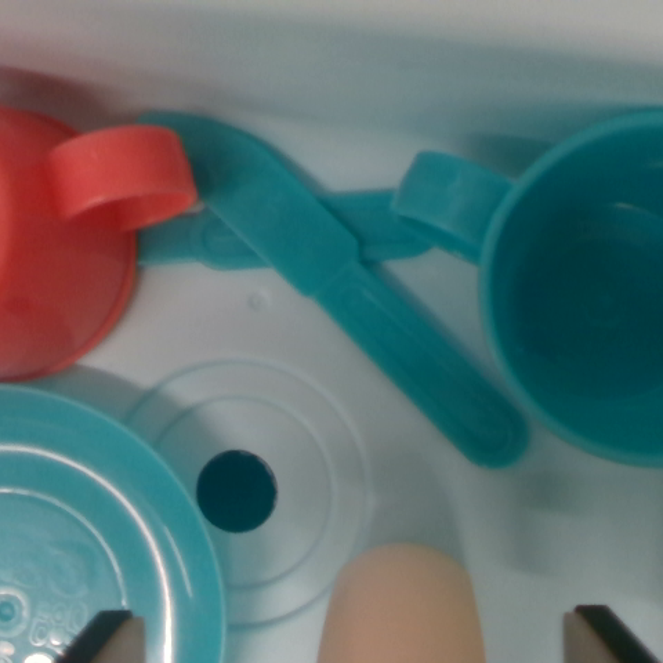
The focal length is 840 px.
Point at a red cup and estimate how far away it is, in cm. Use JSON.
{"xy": [26, 207], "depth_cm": 14.5}
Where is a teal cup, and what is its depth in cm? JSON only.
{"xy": [634, 256], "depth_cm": 17.5}
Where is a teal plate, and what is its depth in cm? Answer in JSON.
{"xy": [49, 518], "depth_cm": 18.2}
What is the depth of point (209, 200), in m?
0.178
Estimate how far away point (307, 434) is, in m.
0.185
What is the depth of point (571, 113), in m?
0.147
